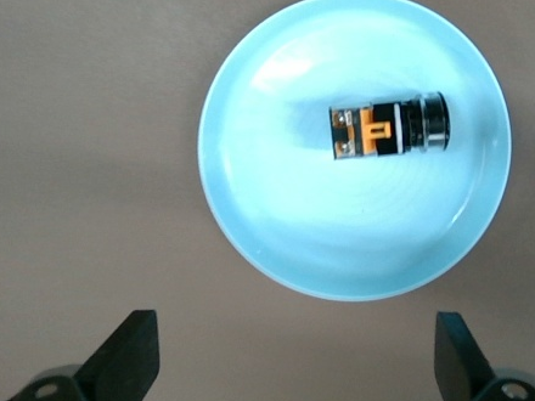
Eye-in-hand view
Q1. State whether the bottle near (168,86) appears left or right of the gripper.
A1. Bottle not visible

Q2. Is there a blue plate in this image?
A2. Yes

Q3. how far till the fingertips are even with the switch
A3. ~4.0 inches

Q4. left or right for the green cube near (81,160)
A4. Not in the image

